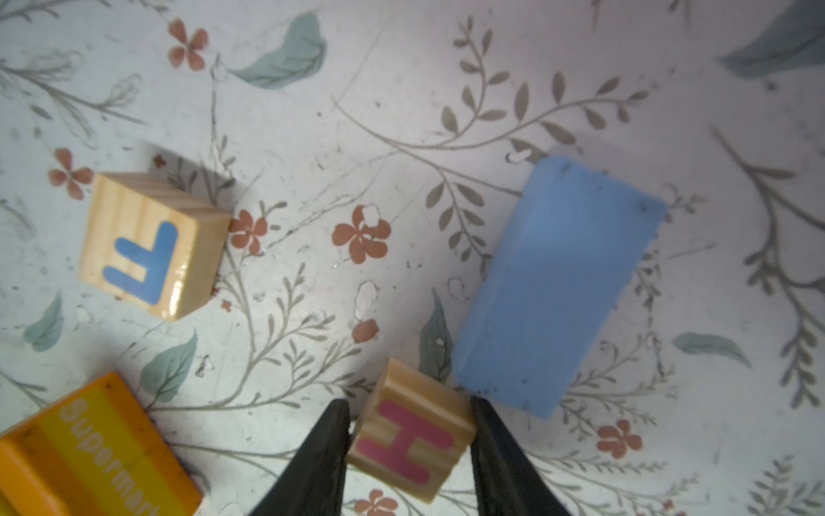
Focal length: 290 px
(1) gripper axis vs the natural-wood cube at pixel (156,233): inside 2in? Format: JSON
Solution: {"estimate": false}
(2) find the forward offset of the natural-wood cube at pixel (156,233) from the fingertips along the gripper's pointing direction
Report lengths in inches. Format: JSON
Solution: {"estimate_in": 0.4}
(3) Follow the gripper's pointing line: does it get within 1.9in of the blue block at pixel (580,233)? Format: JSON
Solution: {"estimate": false}
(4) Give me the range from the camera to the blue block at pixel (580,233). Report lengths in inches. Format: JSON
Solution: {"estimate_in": 2.7}
